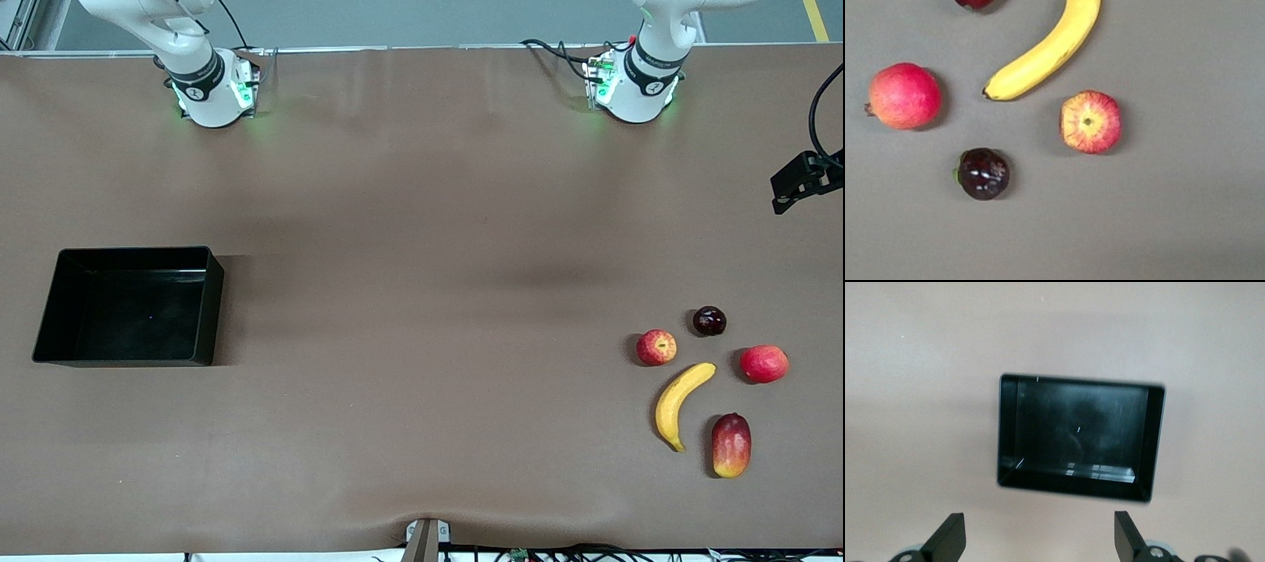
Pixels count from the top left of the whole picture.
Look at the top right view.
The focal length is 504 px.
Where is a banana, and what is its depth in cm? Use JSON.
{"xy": [1053, 33], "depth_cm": 55.8}
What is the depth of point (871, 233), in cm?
64.1
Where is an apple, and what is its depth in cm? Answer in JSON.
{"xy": [1092, 122], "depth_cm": 53.7}
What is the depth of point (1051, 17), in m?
0.590
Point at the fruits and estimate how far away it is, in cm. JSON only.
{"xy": [985, 175], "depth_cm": 56.6}
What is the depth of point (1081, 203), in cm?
61.1
